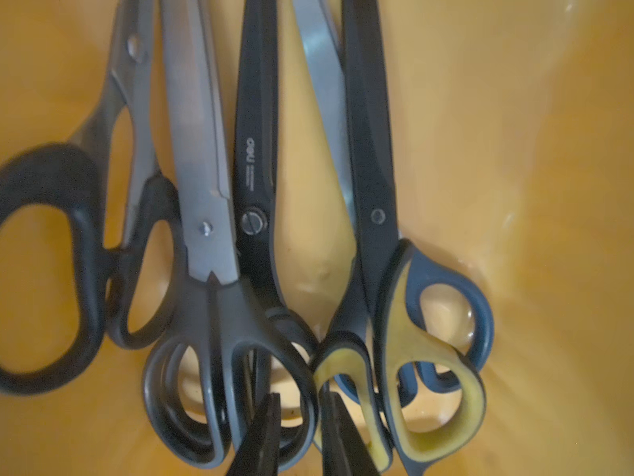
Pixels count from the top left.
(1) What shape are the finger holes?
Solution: They are rounded, elongated loops.
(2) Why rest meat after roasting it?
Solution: Resting helps the meat keep its juices when it is cut.
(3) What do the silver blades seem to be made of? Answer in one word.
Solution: Metal
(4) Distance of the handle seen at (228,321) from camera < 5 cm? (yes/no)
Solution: no
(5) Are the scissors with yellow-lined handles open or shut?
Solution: They are partly open.
